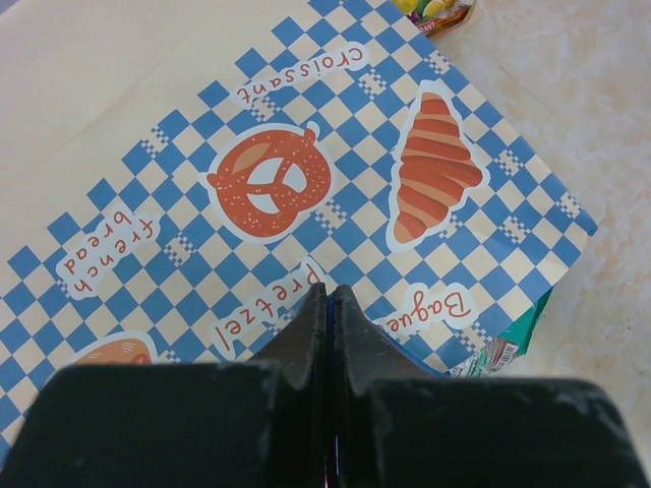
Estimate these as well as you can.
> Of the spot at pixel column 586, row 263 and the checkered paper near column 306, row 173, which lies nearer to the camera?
the checkered paper near column 306, row 173
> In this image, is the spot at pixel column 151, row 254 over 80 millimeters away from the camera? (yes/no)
yes
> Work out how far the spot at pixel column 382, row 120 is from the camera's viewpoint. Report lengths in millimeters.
around 186 millimeters
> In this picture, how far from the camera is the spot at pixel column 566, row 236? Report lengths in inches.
around 6.9 inches
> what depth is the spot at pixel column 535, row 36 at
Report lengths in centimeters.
around 36.3 centimeters
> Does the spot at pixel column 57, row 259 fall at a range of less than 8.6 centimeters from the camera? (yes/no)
no
